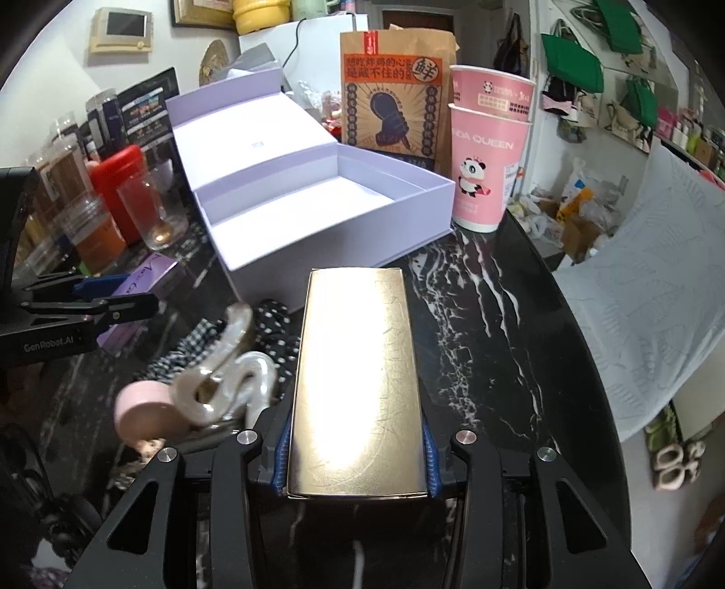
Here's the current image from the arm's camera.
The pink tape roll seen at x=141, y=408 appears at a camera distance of 0.11 m.
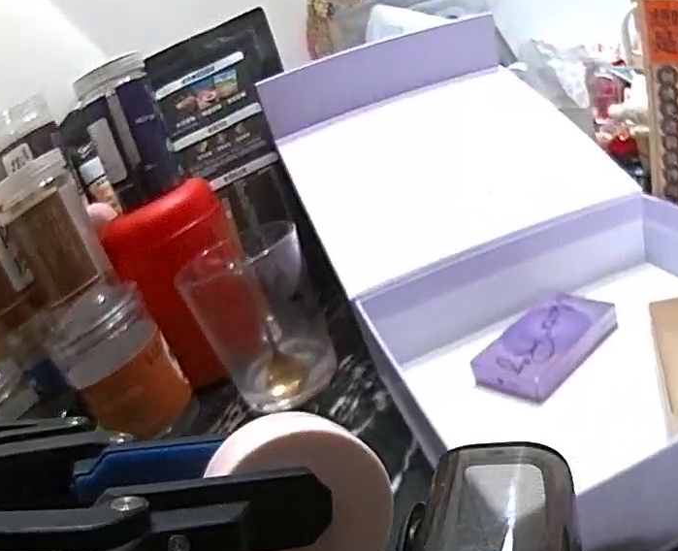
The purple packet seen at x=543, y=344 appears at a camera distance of 0.32 m.
